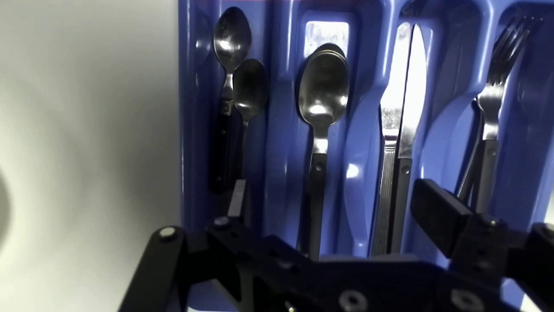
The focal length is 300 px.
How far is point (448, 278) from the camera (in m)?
0.076
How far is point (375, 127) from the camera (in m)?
0.254
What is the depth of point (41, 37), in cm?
23.4
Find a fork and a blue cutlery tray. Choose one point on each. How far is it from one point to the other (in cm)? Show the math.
Fork: pixel (510, 42), depth: about 23.0 cm
Blue cutlery tray: pixel (462, 24), depth: about 21.2 cm
Gap across the image: about 4.9 cm
Depth gap = 23.0 - 21.2 = 1.8 cm
Distance = sqrt(gap across the image^2 + depth gap^2) = sqrt(4.9^2 + 1.8^2) = 5.2 cm
